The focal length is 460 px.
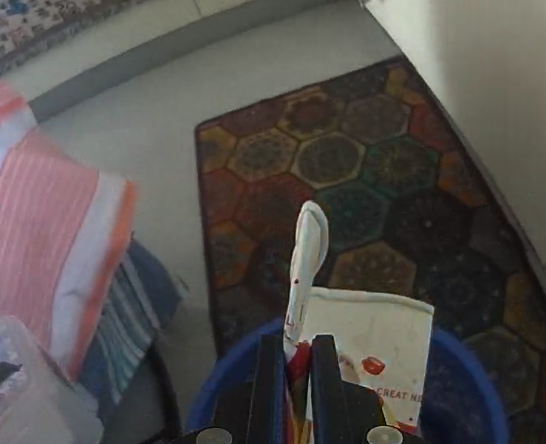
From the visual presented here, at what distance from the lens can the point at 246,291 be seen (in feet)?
2.268

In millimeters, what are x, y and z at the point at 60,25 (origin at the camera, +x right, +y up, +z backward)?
(-510, 469, -935)

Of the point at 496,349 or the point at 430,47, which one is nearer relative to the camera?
the point at 496,349

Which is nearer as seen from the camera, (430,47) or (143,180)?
(430,47)

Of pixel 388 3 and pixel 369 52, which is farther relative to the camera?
pixel 369 52

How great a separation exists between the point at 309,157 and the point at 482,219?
1.061 feet

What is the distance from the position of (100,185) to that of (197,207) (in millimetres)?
452

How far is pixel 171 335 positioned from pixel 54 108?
0.799 meters

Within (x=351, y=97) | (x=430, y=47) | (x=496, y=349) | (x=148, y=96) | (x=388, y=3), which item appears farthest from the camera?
(x=148, y=96)

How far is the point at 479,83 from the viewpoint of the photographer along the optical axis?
0.507 meters

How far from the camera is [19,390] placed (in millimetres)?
112

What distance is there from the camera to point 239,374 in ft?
1.237

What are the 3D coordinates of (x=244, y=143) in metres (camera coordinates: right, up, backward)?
(-0.055, 0.152, -0.876)

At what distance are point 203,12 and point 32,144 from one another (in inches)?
31.94

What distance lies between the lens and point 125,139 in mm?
1006

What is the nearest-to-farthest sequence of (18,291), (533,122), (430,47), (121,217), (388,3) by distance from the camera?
(18,291) → (121,217) → (533,122) → (430,47) → (388,3)

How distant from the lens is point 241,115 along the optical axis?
0.928 m

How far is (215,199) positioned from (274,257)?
0.579 feet

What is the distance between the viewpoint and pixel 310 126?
855 millimetres

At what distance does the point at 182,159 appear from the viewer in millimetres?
902

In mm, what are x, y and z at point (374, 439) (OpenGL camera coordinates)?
(19, -41, -77)

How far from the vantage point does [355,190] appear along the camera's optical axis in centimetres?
74.4

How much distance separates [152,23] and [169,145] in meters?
0.342
